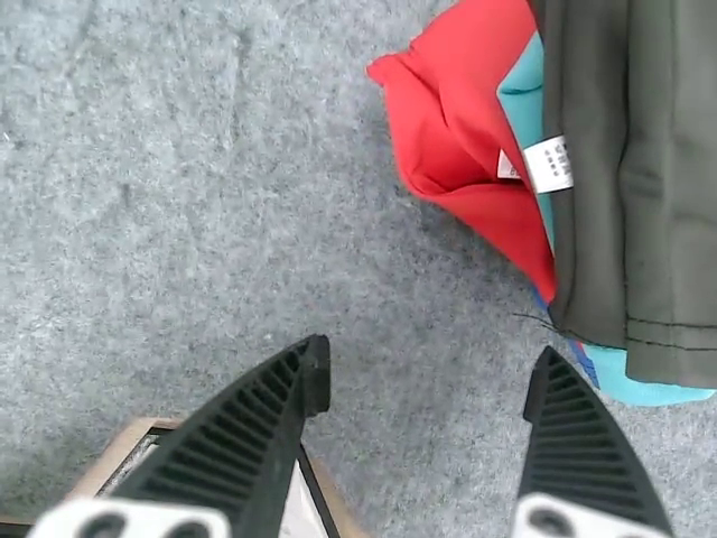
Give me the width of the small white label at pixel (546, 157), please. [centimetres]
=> Something like 1.2 centimetres.
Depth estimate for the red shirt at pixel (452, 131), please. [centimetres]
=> The camera is 18.8 centimetres from the red shirt at pixel (452, 131).
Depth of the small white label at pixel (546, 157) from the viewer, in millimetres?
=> 150 millimetres or so.
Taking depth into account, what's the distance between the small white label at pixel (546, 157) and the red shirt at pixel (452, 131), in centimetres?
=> Close to 4.7 centimetres.
